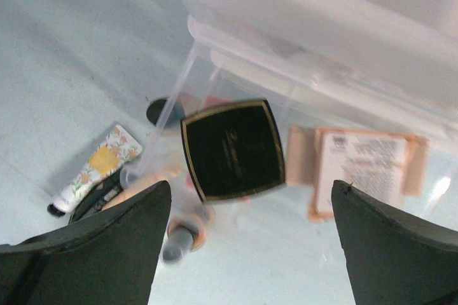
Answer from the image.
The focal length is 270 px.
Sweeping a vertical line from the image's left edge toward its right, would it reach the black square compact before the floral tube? no
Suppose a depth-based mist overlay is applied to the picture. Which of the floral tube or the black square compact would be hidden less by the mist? the black square compact
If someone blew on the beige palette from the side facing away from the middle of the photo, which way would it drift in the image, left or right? left
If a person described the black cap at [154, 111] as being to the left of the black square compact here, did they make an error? no
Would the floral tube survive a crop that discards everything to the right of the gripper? yes
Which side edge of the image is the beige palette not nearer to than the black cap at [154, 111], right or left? left
